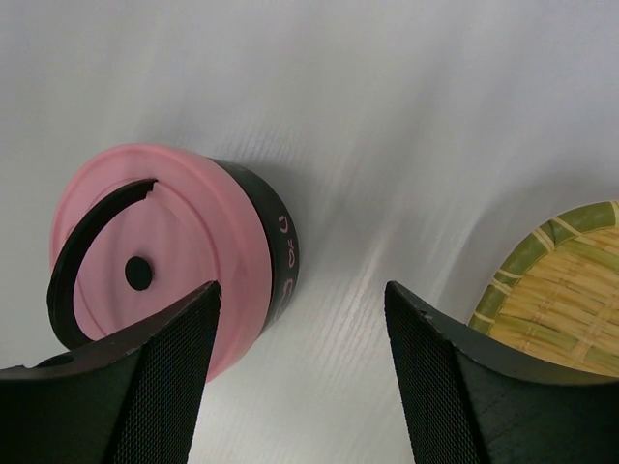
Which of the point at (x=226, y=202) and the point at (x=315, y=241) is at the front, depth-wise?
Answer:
the point at (x=226, y=202)
